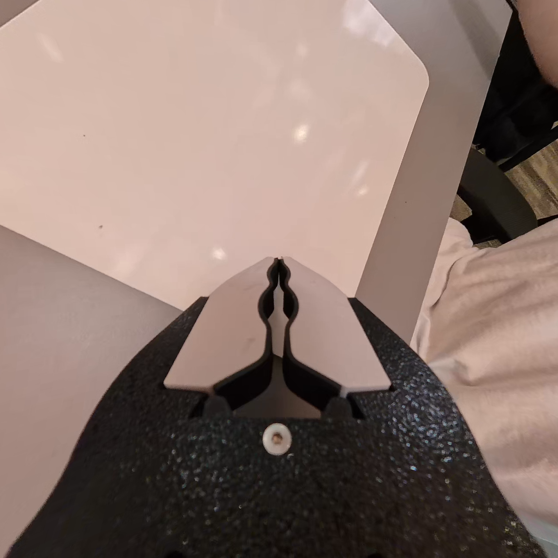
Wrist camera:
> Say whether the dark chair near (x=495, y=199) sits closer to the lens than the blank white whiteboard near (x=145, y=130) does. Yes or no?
no
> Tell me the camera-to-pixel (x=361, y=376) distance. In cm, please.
roughly 6.6cm
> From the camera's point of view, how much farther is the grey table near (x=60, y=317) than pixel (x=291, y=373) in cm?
roughly 3.3cm
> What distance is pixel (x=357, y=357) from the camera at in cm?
roughly 7.1cm
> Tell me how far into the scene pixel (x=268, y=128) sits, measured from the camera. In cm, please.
roughly 16.0cm
